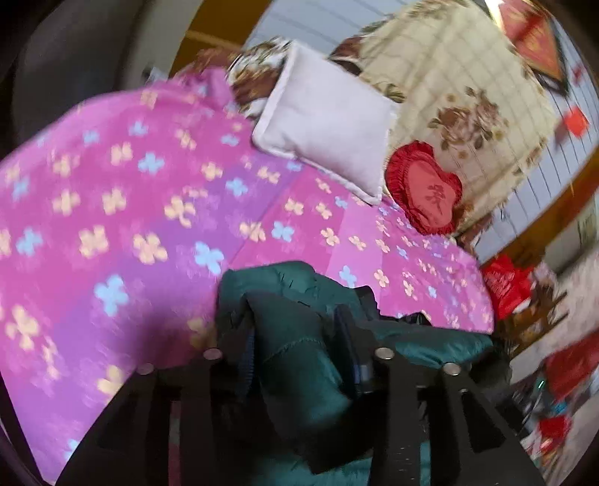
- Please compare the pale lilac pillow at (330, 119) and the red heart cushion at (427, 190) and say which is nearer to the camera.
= pale lilac pillow
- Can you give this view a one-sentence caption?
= A gripper holds a dark green padded garment at the edge of a brightly coloured bed with cushions on it.
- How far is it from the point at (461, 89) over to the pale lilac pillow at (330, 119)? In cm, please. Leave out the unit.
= 59.2
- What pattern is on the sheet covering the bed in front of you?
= Small yellow and blue flowers
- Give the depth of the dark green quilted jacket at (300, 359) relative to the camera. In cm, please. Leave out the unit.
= 9.4
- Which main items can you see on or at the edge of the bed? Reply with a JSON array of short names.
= ["flowered sheet", "white square pillow", "red heart-shaped cushion", "dark green padded garment"]
